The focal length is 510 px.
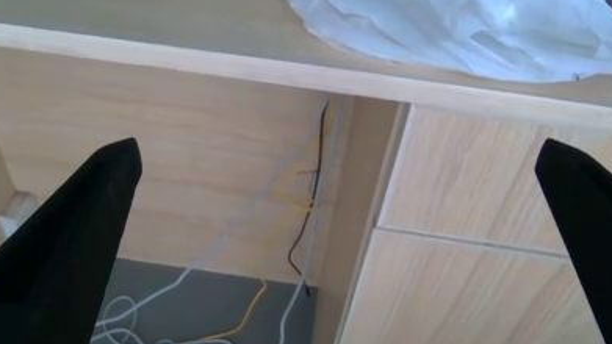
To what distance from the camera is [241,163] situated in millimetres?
1050

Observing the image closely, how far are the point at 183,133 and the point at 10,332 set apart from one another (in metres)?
0.965

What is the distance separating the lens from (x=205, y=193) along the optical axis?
112.1 cm

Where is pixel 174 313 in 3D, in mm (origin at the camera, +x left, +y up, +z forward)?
(310, -337, 1228)

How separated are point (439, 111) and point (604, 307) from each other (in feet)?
0.846

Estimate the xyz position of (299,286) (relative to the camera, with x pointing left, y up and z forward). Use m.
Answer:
(0.012, -0.284, 1.275)

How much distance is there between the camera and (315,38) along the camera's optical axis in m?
0.362

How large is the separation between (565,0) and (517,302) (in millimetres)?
313

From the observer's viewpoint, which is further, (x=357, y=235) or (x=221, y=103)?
(x=221, y=103)

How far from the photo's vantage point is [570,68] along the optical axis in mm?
326

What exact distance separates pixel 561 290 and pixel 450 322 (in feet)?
0.365

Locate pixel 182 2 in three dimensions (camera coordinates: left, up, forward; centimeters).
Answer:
(9.1, 12.7, 38.6)

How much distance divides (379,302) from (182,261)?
888 millimetres

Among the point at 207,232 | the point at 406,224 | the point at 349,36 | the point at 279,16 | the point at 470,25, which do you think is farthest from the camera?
the point at 207,232

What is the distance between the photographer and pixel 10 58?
93.9 cm

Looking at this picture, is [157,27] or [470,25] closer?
[470,25]

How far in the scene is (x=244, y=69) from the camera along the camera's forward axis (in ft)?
1.090

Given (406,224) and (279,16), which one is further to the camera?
(406,224)

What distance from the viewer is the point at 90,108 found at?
3.269ft

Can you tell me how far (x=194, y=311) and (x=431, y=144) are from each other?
996mm

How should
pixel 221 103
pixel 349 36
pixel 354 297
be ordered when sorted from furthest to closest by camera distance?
pixel 221 103
pixel 354 297
pixel 349 36

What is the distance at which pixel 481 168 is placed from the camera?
0.379 metres

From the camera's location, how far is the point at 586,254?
0.369ft
